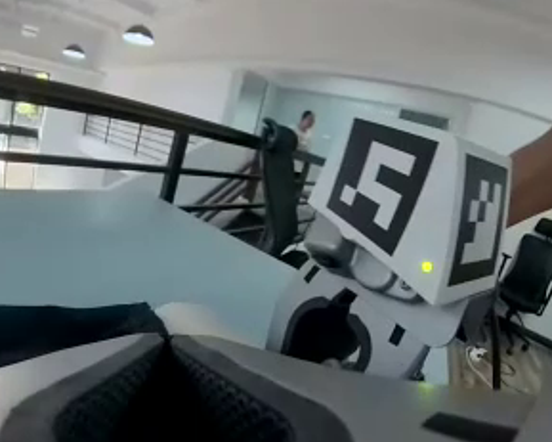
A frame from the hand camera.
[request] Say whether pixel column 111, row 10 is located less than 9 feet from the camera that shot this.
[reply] no
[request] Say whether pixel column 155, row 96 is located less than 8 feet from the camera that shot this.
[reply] no
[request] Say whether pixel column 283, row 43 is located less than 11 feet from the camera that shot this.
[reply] no
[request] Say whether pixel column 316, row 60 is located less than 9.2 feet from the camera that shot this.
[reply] no
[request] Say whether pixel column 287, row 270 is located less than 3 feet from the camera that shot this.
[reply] yes
